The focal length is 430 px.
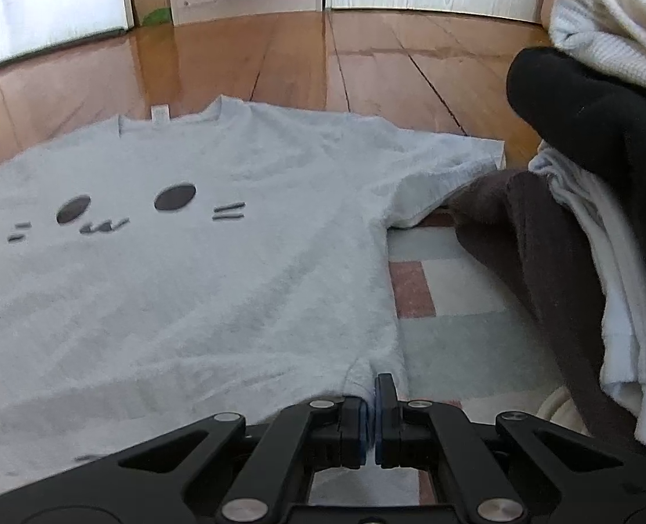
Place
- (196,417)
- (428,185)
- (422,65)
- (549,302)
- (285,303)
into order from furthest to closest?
(422,65)
(428,185)
(285,303)
(196,417)
(549,302)

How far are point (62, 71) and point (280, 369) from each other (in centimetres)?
108.1

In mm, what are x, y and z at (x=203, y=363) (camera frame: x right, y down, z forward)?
(-73, 60, 251)

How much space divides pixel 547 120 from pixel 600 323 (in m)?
0.105

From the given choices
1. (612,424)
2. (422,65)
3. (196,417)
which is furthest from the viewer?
(422,65)

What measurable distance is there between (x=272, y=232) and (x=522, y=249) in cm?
19.3

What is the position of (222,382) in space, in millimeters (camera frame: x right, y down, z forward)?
(-59, 69, 241)

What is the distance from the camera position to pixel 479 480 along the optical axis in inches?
2.36

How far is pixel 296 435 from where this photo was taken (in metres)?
0.082

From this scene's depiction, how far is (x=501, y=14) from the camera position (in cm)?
108.8

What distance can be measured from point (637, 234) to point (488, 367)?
13.0 cm

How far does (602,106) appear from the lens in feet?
0.478

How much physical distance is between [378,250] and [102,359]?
8.07 inches

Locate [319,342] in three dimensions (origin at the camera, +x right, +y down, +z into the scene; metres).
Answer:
(-0.002, 0.048, 0.259)

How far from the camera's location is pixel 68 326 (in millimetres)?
276

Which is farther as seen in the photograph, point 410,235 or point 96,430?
point 410,235

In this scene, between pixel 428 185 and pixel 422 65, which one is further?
pixel 422 65

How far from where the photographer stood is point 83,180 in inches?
17.08

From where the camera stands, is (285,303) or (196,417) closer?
(196,417)

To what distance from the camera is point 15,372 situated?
0.808 feet

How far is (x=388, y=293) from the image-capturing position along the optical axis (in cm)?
28.1

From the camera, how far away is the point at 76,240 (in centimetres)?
35.1

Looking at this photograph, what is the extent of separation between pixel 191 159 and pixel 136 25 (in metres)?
1.074
